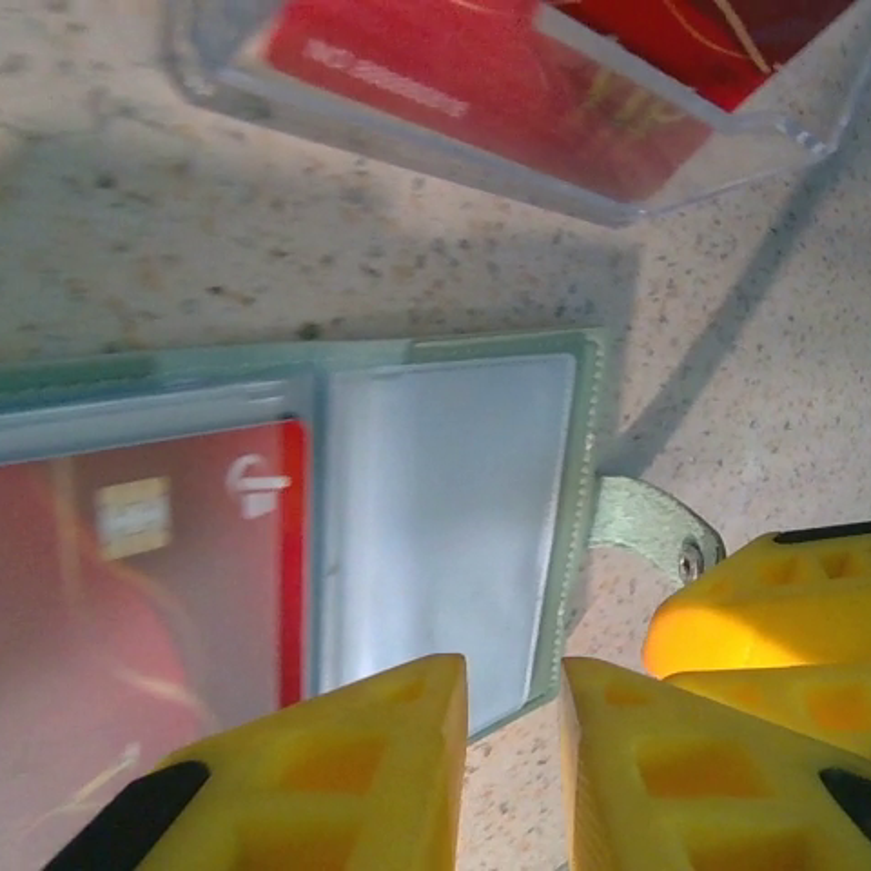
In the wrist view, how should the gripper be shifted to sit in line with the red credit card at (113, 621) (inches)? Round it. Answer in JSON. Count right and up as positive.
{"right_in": -2, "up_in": 0}
